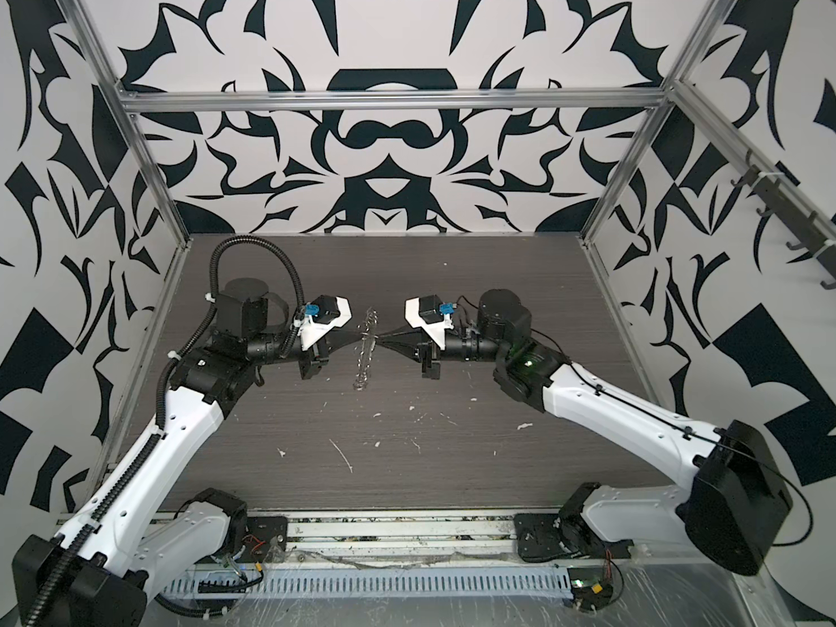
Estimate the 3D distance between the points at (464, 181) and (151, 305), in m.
0.884
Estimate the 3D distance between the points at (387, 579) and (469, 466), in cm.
24.7
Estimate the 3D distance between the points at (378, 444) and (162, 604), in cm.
43.8
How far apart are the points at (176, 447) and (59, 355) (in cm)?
50.1
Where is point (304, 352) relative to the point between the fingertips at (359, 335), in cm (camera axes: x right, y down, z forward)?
-7.9, 1.7, -6.6
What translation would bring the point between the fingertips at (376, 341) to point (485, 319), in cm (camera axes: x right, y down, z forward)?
15.0, -4.2, -8.7
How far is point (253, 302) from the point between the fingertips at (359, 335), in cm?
19.8
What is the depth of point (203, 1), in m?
0.807
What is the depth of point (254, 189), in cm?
114.4
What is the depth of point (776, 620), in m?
0.692
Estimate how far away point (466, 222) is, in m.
1.236
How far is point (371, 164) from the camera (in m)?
1.094
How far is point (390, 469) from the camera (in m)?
0.836
